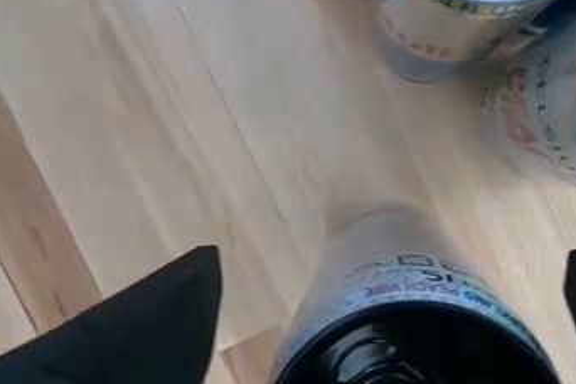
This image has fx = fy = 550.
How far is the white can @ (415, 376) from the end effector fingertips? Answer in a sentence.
Distance is 0.9 in.
